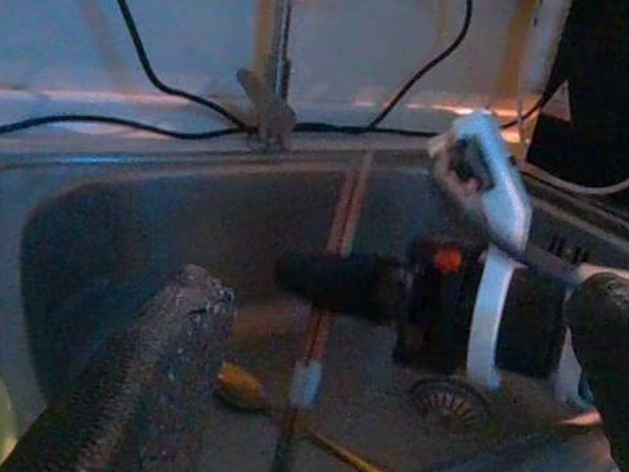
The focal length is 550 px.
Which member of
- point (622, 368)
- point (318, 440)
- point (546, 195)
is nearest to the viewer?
point (622, 368)

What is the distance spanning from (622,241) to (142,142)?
0.461 metres

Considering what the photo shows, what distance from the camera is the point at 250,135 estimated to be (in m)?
0.570

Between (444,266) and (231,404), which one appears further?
(231,404)

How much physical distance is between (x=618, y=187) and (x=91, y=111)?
523mm

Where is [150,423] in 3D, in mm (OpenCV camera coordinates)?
(-20, 23, 68)

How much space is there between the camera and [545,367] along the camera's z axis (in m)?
0.221

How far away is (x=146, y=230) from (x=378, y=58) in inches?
13.24

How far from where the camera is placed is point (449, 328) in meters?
0.234

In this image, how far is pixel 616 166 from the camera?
54.6 centimetres

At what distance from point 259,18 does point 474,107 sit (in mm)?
332

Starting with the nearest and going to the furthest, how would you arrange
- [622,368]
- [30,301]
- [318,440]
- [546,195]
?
[622,368], [30,301], [318,440], [546,195]

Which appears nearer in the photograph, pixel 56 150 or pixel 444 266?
pixel 444 266

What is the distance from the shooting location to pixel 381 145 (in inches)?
24.81

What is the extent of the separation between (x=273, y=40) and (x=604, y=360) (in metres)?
0.495

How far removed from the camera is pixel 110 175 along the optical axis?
1.499ft

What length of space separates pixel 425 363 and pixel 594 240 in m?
0.337

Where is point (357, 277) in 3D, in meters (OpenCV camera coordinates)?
(0.020, 0.020, 0.253)

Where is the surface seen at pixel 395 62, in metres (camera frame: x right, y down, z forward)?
(0.097, -0.206, 0.649)

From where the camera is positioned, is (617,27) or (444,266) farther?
(617,27)

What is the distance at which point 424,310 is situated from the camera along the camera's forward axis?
23.9 cm

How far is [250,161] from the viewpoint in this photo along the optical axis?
1.745ft

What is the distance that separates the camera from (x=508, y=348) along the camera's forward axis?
8.89 inches
